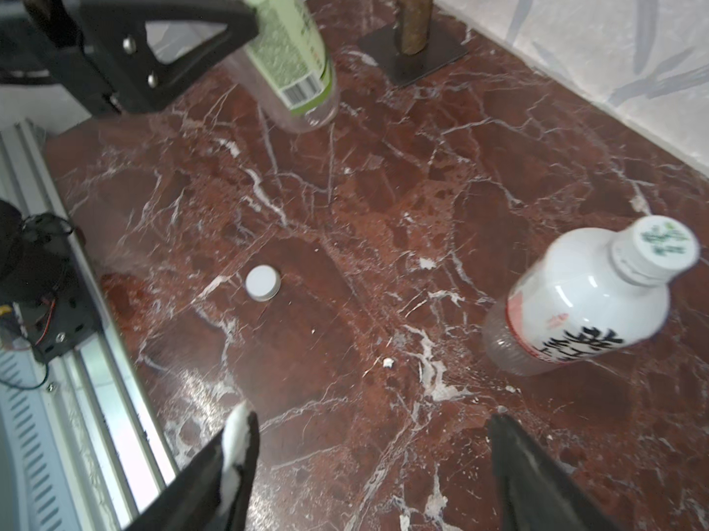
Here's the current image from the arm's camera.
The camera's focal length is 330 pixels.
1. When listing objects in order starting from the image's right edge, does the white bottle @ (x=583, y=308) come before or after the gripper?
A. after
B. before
B. before
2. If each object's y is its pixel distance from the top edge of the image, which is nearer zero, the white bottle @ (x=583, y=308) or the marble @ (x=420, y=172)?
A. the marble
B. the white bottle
A. the marble
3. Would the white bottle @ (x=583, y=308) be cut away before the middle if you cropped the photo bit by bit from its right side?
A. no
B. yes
B. yes
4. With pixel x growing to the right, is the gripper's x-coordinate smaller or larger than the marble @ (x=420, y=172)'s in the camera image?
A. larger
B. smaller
B. smaller
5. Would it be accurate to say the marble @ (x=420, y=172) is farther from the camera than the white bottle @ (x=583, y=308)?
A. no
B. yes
B. yes
